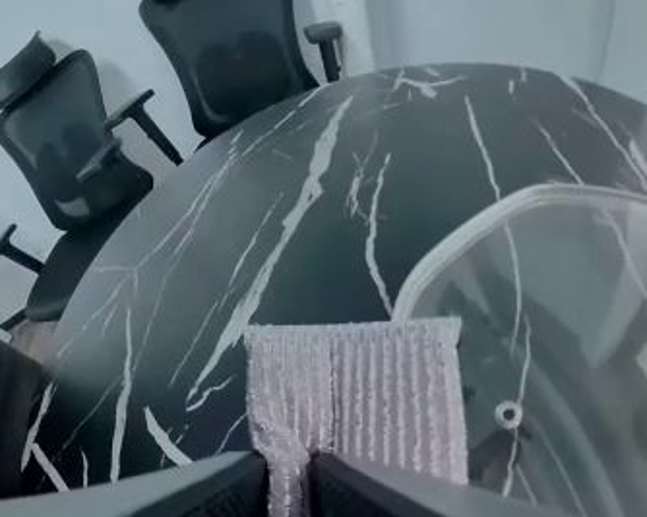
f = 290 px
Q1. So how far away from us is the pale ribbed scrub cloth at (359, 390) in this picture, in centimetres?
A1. 11.3 centimetres

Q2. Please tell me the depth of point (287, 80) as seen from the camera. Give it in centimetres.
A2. 99.1 centimetres

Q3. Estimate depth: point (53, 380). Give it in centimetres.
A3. 17.3 centimetres

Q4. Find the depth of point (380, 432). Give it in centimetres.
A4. 10.5 centimetres

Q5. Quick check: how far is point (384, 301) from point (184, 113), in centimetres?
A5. 119.1 centimetres

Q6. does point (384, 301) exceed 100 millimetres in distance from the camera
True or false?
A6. true

